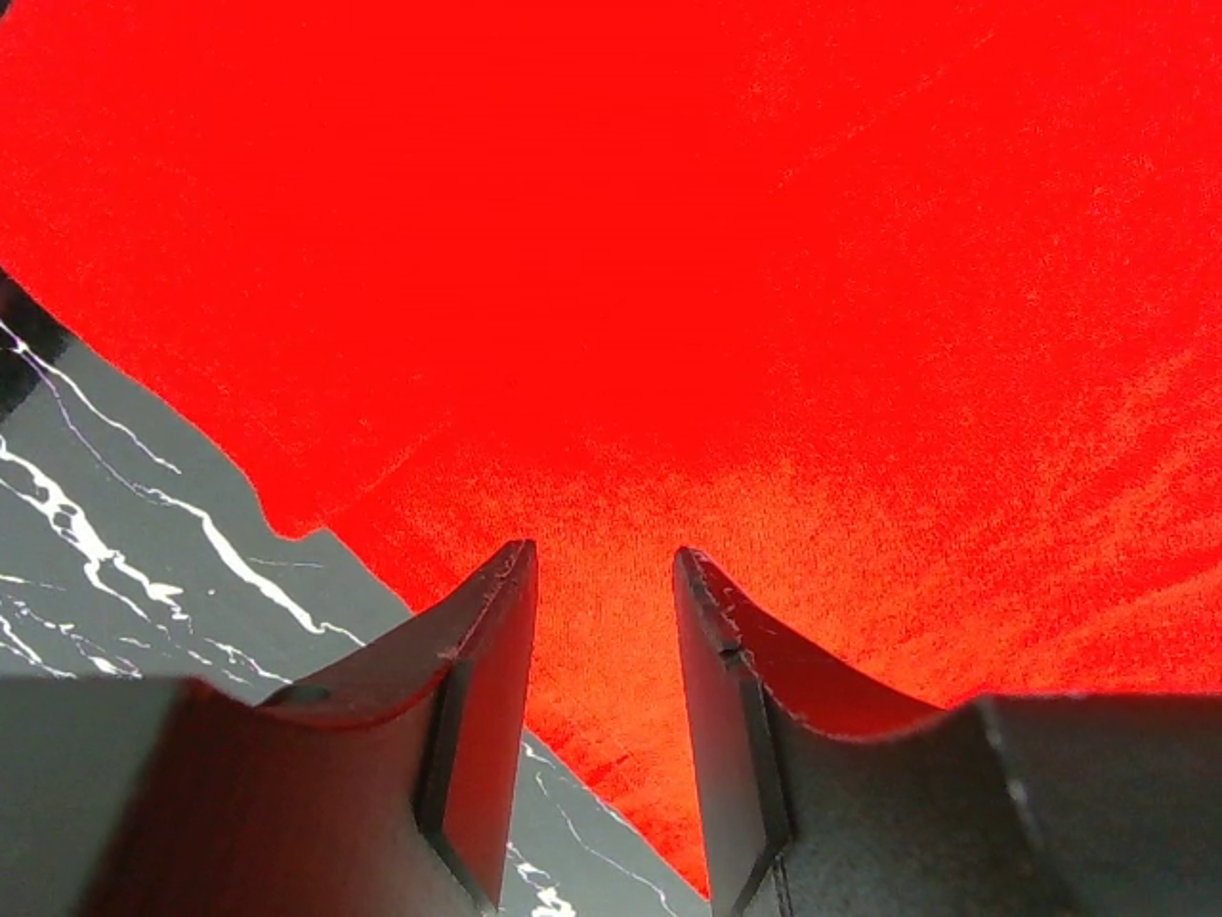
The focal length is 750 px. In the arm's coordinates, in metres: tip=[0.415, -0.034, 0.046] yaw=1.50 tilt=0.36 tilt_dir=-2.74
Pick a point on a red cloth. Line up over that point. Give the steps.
Red cloth: pixel (825, 295)
Going straight down, the gripper lands at: (630, 476)
Error right in the picture ~ 0.038 m
Error up in the picture ~ 0.048 m
Picture right, in the arm's axes = (cos(yaw), sin(yaw)) = (cos(1.50), sin(1.50)) = (0.071, 0.997)
Picture up, in the arm's axes = (-sin(yaw), cos(yaw)) = (-0.997, 0.071)
Move = error right * picture right + error up * picture up = 0.038 * (0.071, 0.997) + 0.048 * (-0.997, 0.071) = (-0.045, 0.041) m
New position = tip + move = (0.415, -0.034) + (-0.045, 0.041) = (0.370, 0.007) m
Length of the move = sqrt((-0.045)**2 + 0.041**2) = 0.061 m
Lined up to begin with (within 0.02 m)? 0.061 >= 0.02, so no
